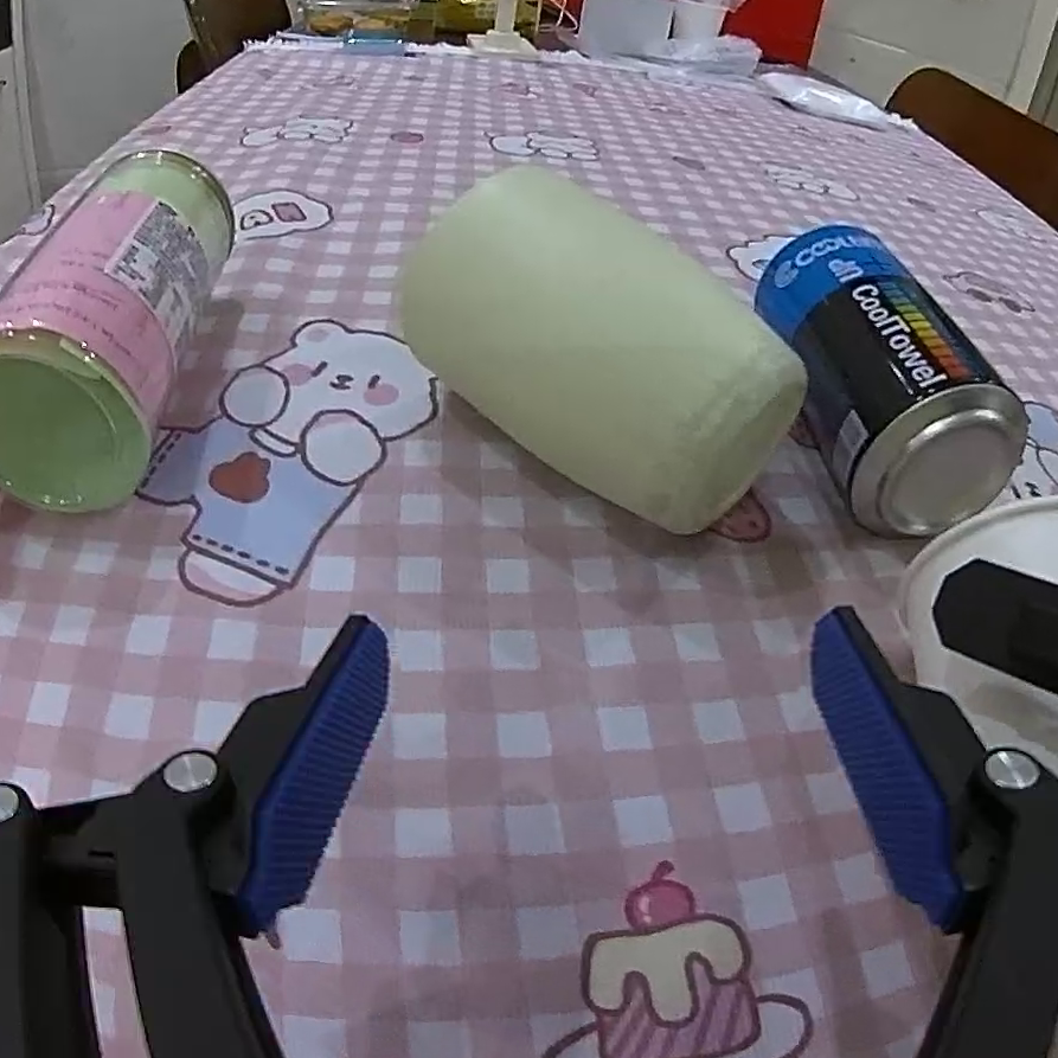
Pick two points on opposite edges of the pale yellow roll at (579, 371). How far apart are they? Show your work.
Physical size ≈ 7.0 cm
Opposite edges: (525, 446), (672, 244)
Apparent size = sqrt((672 - 525)^2 + (446 - 244)^2) = 250 px
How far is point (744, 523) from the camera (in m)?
0.23
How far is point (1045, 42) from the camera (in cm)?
123.4
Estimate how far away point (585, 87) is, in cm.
64.8
